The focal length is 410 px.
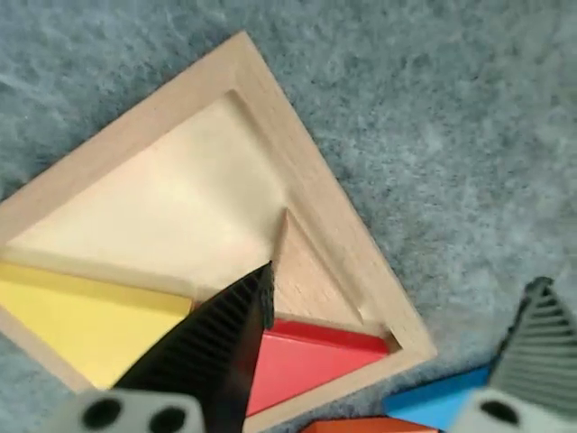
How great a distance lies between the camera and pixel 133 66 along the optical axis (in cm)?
10.8

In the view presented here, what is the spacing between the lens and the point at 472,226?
0.430ft

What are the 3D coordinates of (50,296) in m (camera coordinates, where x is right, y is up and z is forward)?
(-0.074, -0.025, 0.127)

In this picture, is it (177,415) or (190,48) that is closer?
(177,415)

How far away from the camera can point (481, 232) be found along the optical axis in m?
0.132

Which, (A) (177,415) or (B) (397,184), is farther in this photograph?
(B) (397,184)

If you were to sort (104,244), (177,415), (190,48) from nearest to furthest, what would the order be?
(177,415), (190,48), (104,244)

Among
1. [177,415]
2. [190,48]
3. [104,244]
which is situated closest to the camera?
[177,415]

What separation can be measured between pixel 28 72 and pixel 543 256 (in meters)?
0.164

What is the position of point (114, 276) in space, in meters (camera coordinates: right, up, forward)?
(-0.056, -0.019, 0.132)

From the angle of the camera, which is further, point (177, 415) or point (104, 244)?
point (104, 244)

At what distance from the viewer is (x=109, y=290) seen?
13.2 centimetres

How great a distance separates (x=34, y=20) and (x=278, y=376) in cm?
12.8

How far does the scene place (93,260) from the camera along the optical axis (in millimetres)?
129

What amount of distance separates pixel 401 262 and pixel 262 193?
52mm

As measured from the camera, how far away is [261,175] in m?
0.119

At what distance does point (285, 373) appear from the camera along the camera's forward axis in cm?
14.3

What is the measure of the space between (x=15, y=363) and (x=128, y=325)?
55 millimetres

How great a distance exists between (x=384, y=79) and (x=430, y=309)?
0.266 ft

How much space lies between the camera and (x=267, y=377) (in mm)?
144

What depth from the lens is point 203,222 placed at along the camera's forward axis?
125 millimetres

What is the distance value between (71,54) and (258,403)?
0.127 meters

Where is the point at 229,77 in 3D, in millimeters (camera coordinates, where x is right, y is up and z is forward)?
(-15, 35, 103)
